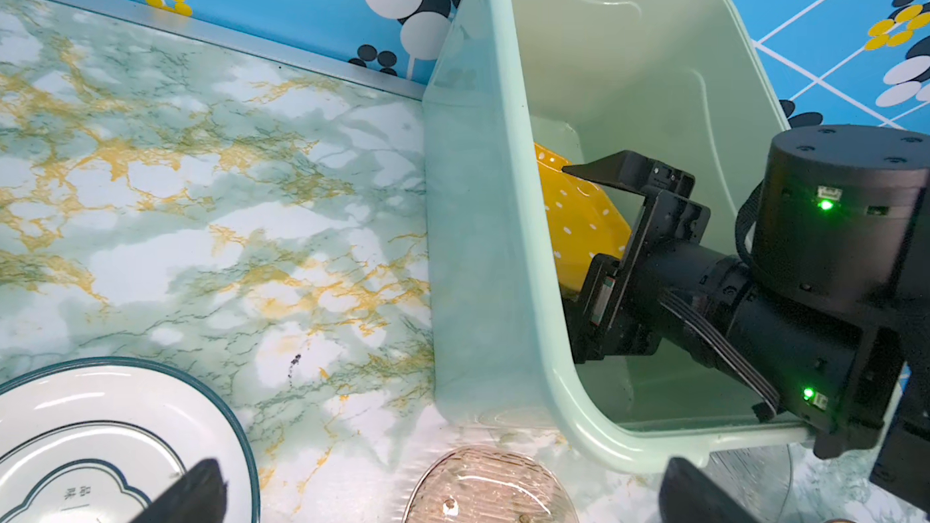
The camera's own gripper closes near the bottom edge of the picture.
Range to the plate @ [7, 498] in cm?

24.0 cm

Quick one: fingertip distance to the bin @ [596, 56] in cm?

44.7 cm

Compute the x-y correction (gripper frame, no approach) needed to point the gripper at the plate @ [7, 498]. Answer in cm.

23.1 cm left / 14.2 cm down

